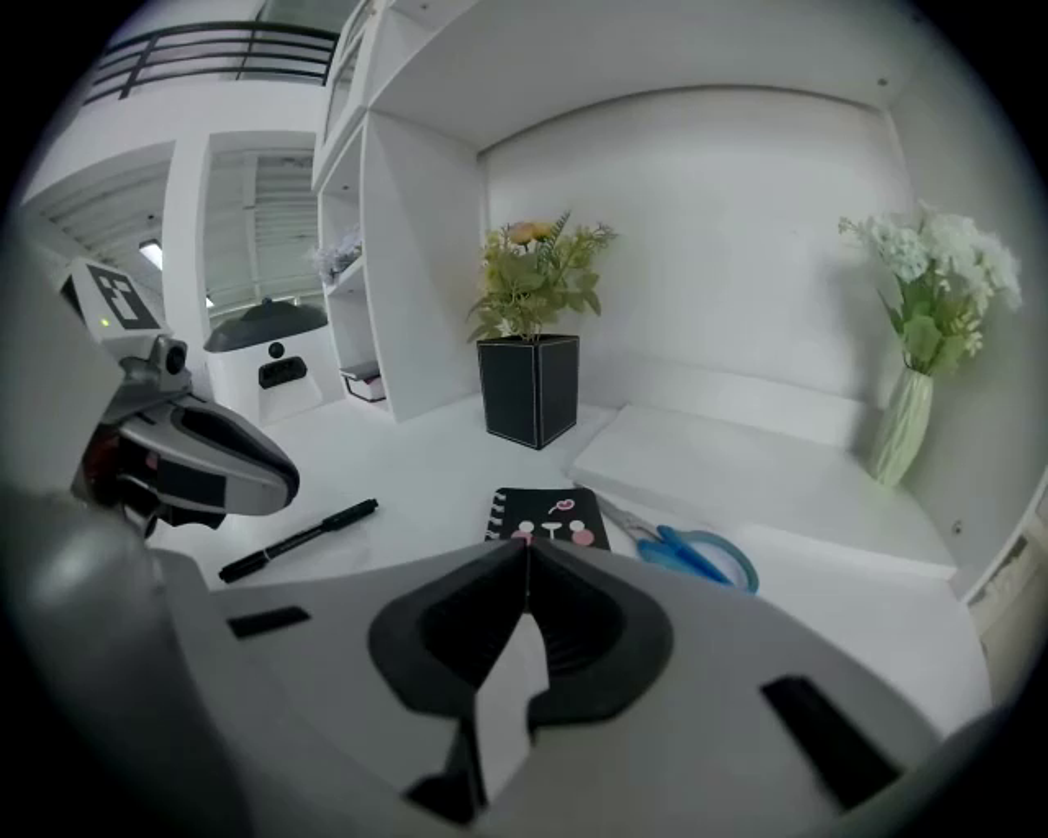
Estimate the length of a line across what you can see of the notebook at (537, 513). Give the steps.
Physical size ≈ 8.1 cm
Endpoints: (490, 510), (601, 518)
Size in the image = √((601 − 490)² + (518 − 510)²) = 111 px
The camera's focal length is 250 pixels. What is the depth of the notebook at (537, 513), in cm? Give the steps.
Distance = focal length × physical size / size in the image = 250 × 8.1 / 111 = 18.2 cm
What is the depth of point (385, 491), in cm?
21.2
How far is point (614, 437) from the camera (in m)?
0.264
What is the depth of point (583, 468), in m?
0.215
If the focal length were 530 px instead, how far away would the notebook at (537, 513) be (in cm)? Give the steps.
Distance = focal length × physical size / size in the image = 530 × 8.1 / 111 = 38.7 cm
